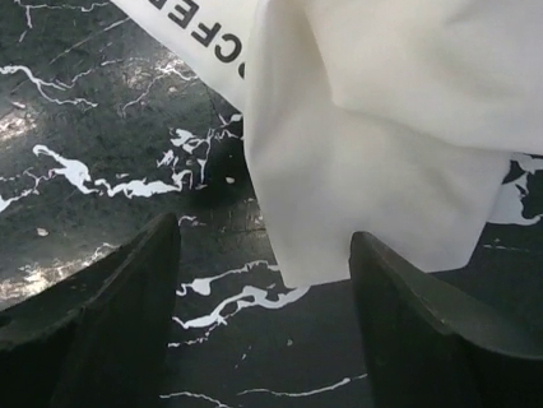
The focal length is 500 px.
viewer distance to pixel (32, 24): 13.9 cm
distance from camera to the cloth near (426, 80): 11.4 cm
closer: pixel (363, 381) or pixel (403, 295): pixel (403, 295)
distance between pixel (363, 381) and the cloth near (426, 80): 11.4 cm
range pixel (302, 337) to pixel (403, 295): 9.1 cm
